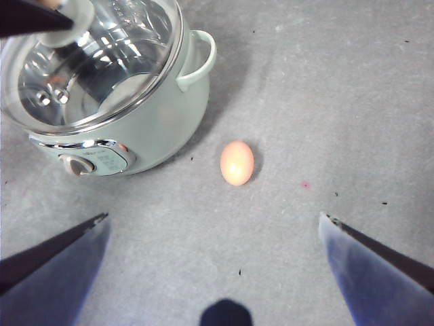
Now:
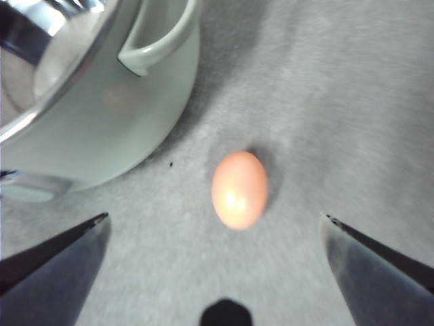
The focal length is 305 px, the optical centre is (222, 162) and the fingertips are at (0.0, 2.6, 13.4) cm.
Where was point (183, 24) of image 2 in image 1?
[209, 62]
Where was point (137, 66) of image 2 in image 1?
[184, 85]
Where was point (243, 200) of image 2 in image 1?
[240, 166]
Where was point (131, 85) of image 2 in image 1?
[178, 98]
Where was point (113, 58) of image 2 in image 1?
[173, 80]
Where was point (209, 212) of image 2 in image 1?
[218, 184]
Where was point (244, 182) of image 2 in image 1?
[240, 156]
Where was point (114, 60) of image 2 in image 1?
[173, 81]
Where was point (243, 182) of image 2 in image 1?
[239, 156]
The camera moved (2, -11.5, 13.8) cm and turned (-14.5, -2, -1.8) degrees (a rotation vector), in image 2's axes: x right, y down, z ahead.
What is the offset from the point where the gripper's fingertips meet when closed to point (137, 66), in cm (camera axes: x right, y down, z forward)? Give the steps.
Match in image 1: (184, 85)
Lens distortion: small
Without the rotation = (184, 85) rotated by (14.5, 2, 1.8) degrees = (195, -5)
Shift in y = -5 - 66 = -71 px
Pixels from centre = -5 - 162 = -167 px
Depth = (focal length * move down - pixels from centre * move ahead) / shift = (305 * (-11.5) - (-167) * 13.8) / (-71) = (-3507.5 - (-2304.6)) / (-71) = -1202.9 / (-71) = 16.9 cm
Right of the camera = (x - centre x) * depth / focal length = (137 - 222) * 16.9 / 305 = -4.7 cm
Down from the camera = (y - centre y) * depth / focal length = (66 - 162) * 16.9 / 305 = -5.3 cm
From the fingertips = (right, down, depth) - fingertips = (-4.7, -5.3, 16.9) - (0.0, 2.6, 13.4) = (-4.7, -7.9, 3.5) cm
Would the fingertips close on that exact spot? no
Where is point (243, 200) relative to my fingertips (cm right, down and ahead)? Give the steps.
Match in image 1: (240, 166)
Lens distortion: small
Without the rotation = (240, 166) rotated by (14.5, 2, 1.8) degrees = (253, 88)
Shift in y = 88 - 200 = -112 px
Pixels from centre = 88 - 162 = -74 px
Depth = (focal length * move down - pixels from centre * move ahead) / shift = (305 * (-11.5) - (-74) * 13.8) / (-112) = (-3507.5 - (-1021.2)) / (-112) = -2486.3 / (-112) = 22.2 cm
Right of the camera = (x - centre x) * depth / focal length = (243 - 222) * 22.2 / 305 = 1.5 cm
Down from the camera = (y - centre y) * depth / focal length = (200 - 162) * 22.2 / 305 = 2.8 cm
From the fingertips = (right, down, depth) - fingertips = (1.5, 2.8, 22.2) - (0.0, 2.6, 13.4) = (1.5, 0.2, 8.8) cm
Would the fingertips close on that exact spot? no
